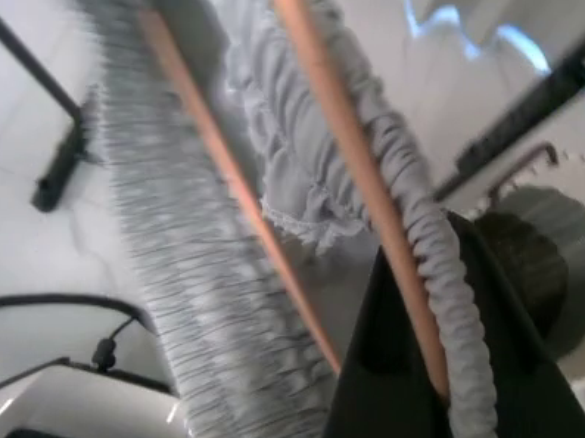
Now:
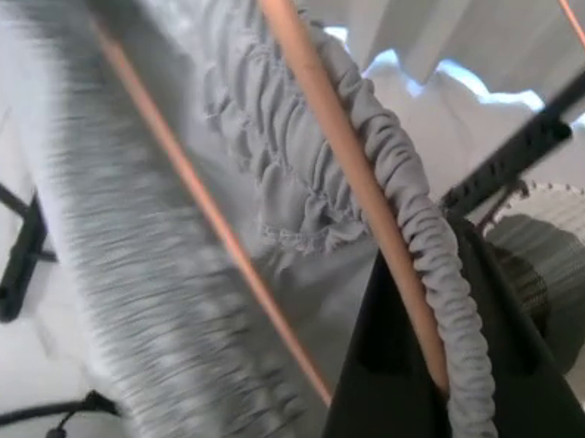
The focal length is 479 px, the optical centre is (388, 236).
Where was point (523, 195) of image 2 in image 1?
[552, 163]
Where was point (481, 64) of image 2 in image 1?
[541, 32]
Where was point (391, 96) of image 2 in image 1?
[445, 56]
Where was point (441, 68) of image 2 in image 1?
[501, 33]
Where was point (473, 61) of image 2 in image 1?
[534, 28]
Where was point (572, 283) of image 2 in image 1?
out of view
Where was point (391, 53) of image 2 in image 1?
[452, 11]
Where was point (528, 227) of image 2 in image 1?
[556, 204]
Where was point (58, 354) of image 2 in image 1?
[85, 250]
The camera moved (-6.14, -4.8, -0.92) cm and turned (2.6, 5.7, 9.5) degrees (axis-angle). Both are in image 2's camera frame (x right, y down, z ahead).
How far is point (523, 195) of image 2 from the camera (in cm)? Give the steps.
In image 1: (552, 163)
Lens distortion: small
Corrected for the turn = (552, 163) rotated by (-2.6, -5.7, -9.5) degrees = (488, 165)
Shift in x = 488 − 523 = -35 px
Pixels from centre = 488 − 388 = 100 px
Depth = (focal length × move right − pixels from centre × move ahead) / shift = (479 × (-6.14) − 100 × (-0.92)) / (-35) = (-2941.06 − (-92)) / (-35) = -2849.06 / (-35) = 81.4 cm
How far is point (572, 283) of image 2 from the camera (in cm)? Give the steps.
In image 1: out of view, so can't triangulate
Estimated depth ≈ 102.7 cm
